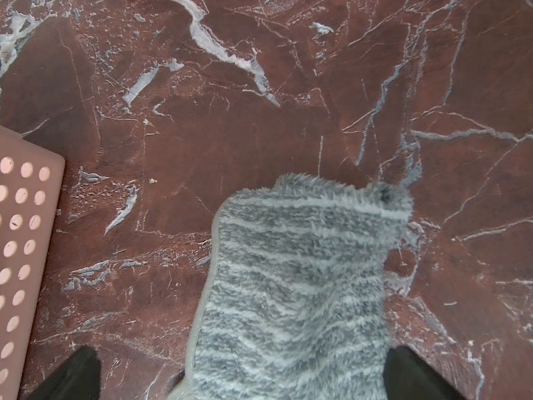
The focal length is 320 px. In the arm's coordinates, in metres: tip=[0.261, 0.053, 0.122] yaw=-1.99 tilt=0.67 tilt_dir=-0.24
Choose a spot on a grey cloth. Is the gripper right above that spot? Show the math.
Grey cloth: pixel (297, 295)
Going straight down, the gripper lands at: (262, 311)
Offset right in the picture ≈ 0.018 m
Offset up in the picture ≈ 0.011 m
Picture right, in the arm's axes = (cos(yaw), sin(yaw)) = (cos(-1.99), sin(-1.99)) = (-0.407, -0.913)
Picture up, in the arm's axes = (-sin(yaw), cos(yaw)) = (0.913, -0.407)
Move = offset right × picture right + offset up × picture up = 0.018 × (-0.407, -0.913) + 0.011 × (0.913, -0.407) = (0.003, -0.021) m
New position = tip + move = (0.261, 0.053) + (0.003, -0.021) = (0.264, 0.032) m
Length of the move = √(0.003² + (-0.021)²) = 0.021 m
Lined up (within 0.02 m)? 0.021 ≥ 0.02, so no
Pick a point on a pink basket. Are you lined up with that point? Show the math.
Pink basket: pixel (9, 244)
Going straight down, the gripper lands at: (262, 311)
Offset right in the picture ≈ -0.145 m
Offset up in the picture ≈ 0.032 m
Picture right, in the arm's axes = (cos(yaw), sin(yaw)) = (cos(-1.99), sin(-1.99)) = (-0.407, -0.913)
Picture up, in the arm's axes = (-sin(yaw), cos(yaw)) = (0.913, -0.407)
Move = offset right × picture right + offset up × picture up = -0.145 × (-0.407, -0.913) + 0.032 × (0.913, -0.407) = (0.088, 0.119) m
New position = tip + move = (0.261, 0.053) + (0.088, 0.119) = (0.349, 0.172) m
Length of the move = √(0.088² + 0.119²) = 0.148 m
Lined up (within 0.02 m)? 0.148 ≥ 0.02, so no
